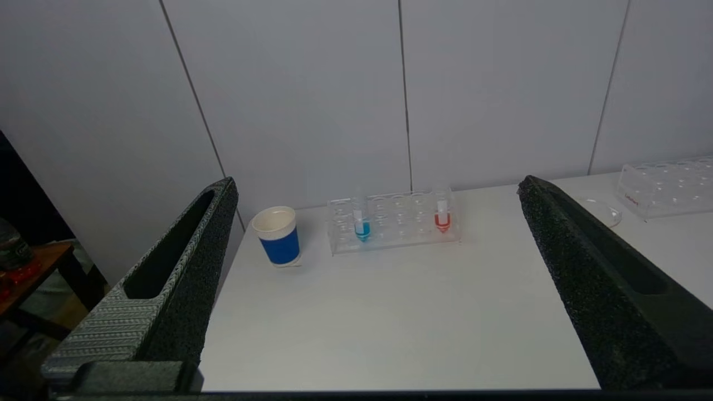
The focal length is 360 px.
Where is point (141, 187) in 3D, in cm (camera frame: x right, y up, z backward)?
(-47.8, 2.4, -80.9)

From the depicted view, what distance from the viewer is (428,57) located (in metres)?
0.654

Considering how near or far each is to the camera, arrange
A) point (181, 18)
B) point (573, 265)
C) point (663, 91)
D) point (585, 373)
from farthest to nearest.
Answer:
point (663, 91)
point (181, 18)
point (585, 373)
point (573, 265)

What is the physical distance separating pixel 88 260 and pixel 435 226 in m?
0.983

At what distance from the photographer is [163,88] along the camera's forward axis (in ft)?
2.229

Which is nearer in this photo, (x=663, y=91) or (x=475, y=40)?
(x=475, y=40)

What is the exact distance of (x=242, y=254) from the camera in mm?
731

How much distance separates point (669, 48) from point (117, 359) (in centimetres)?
91.3

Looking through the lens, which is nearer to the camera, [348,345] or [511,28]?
[348,345]

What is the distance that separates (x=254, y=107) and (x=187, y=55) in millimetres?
146

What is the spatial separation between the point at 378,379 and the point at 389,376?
1.4 centimetres

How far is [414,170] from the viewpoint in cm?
78.4

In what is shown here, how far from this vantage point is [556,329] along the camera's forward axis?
487mm

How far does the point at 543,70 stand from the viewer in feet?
2.200

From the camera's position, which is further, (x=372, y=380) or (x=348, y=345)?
(x=348, y=345)

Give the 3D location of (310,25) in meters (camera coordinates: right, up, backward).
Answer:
(-0.073, 0.300, -0.622)

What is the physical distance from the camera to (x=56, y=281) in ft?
3.584

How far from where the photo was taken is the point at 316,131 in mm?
734

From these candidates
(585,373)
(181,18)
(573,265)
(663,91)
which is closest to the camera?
(573,265)

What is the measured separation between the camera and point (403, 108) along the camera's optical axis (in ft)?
2.330

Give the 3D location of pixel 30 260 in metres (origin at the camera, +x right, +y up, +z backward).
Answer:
(-0.702, -0.136, -0.775)

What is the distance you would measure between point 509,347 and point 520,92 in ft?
1.556

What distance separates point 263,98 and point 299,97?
71 millimetres
